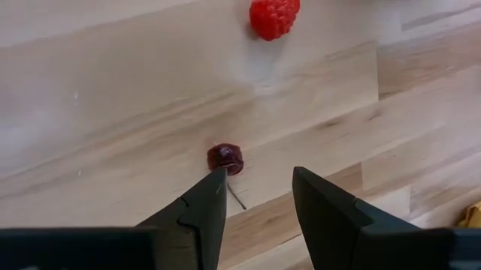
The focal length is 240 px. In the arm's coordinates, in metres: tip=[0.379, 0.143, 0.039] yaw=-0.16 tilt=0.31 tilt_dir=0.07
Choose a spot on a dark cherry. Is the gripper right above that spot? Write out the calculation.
Dark cherry: pixel (224, 154)
Spot straight below the gripper: (242, 154)
Offset right in the picture ~ -0.010 m
Offset up in the picture ~ 0.000 m
Picture right, in the arm's axes = (cos(yaw), sin(yaw)) = (cos(-0.16), sin(-0.16)) = (0.987, -0.159)
Picture up, in the arm's axes = (-sin(yaw), cos(yaw)) = (0.159, 0.987)
Move = offset right * picture right + offset up * picture up = -0.010 * (0.987, -0.159) + 0.000 * (0.159, 0.987) = (-0.010, 0.002) m
Goal = tip + move = (0.379, 0.143) + (-0.010, 0.002) = (0.369, 0.145) m
Distance to move = sqrt((-0.010)**2 + 0.002**2) = 0.010 m
Lined up (within 0.02 m)? 0.010 < 0.02, so yes
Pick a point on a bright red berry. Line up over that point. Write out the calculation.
Bright red berry: pixel (273, 13)
Spot straight below the gripper: (242, 154)
Offset right in the picture ~ 0.015 m
Offset up in the picture ~ 0.074 m
Picture right, in the arm's axes = (cos(yaw), sin(yaw)) = (cos(-0.16), sin(-0.16)) = (0.987, -0.159)
Picture up, in the arm's axes = (-sin(yaw), cos(yaw)) = (0.159, 0.987)
Move = offset right * picture right + offset up * picture up = 0.015 * (0.987, -0.159) + 0.074 * (0.159, 0.987) = (0.027, 0.071) m
Goal = tip + move = (0.379, 0.143) + (0.027, 0.071) = (0.406, 0.214) m
Distance to move = sqrt(0.027**2 + 0.071**2) = 0.076 m
Lined up already (within 0.02 m)? 0.076 >= 0.02, so no
